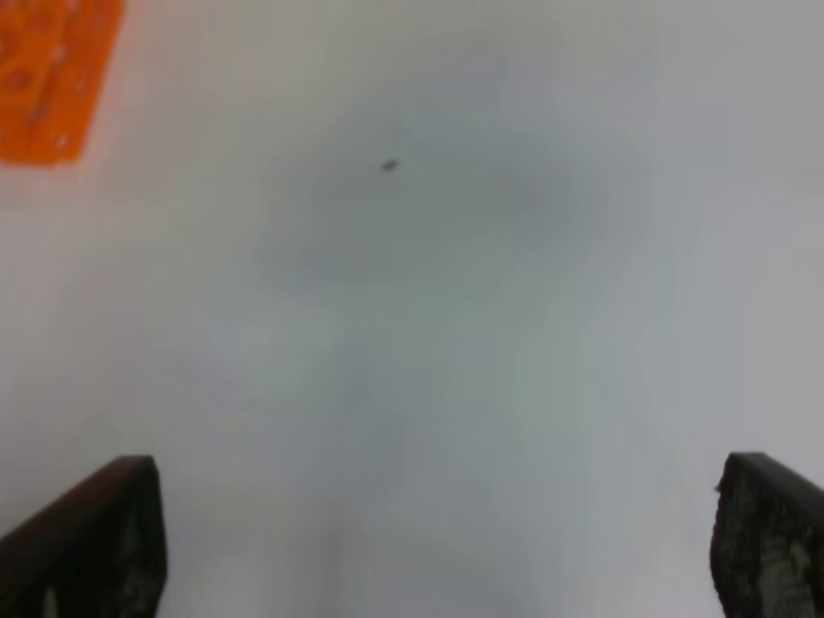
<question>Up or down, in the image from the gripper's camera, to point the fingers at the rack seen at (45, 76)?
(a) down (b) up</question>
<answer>b</answer>
